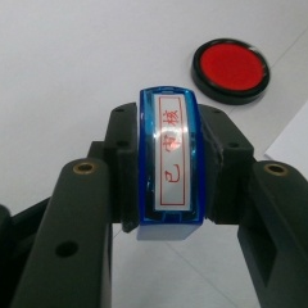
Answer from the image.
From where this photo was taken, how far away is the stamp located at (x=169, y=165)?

96 millimetres.

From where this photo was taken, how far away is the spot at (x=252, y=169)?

82 millimetres.

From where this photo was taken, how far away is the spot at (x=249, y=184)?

83 millimetres.

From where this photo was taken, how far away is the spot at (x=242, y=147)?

87 millimetres.

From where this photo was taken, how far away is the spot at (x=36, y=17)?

271 millimetres.

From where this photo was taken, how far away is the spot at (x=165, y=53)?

262 millimetres.

